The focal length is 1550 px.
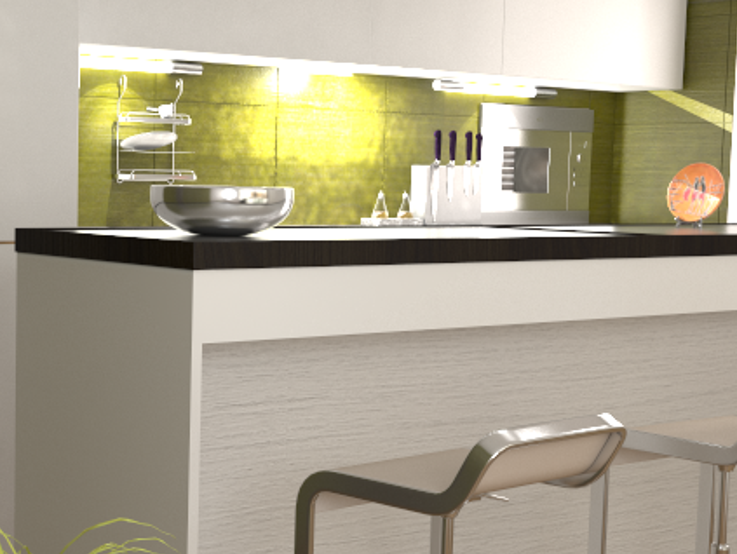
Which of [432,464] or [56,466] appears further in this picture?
[56,466]

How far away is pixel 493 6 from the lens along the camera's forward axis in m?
5.61

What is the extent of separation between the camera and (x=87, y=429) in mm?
3191

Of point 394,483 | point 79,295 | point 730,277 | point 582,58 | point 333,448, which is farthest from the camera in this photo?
point 582,58

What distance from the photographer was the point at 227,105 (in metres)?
5.24

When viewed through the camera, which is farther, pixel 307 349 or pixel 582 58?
pixel 582 58

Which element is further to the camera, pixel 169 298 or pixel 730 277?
pixel 730 277

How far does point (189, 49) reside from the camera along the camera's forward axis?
4699 millimetres

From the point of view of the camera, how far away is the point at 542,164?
6345 millimetres

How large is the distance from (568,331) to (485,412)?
349mm

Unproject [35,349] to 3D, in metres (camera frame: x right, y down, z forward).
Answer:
(-0.73, 0.16, 3.33)

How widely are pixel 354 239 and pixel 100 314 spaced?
55 cm

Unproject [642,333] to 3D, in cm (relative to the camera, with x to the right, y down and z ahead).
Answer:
(71, 15, 421)

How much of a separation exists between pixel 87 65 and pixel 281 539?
200cm

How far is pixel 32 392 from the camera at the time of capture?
3.35m

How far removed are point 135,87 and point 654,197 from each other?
8.10ft

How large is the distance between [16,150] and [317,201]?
5.24 feet

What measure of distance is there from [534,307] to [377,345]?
366 millimetres

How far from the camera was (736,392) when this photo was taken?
453cm

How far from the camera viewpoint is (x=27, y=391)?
337 cm

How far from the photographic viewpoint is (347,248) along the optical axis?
3.18 metres

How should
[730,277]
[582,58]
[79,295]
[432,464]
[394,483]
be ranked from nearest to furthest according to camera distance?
[394,483] → [432,464] → [79,295] → [730,277] → [582,58]

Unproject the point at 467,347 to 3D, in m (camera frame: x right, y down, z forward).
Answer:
(0.23, 0.17, 3.75)
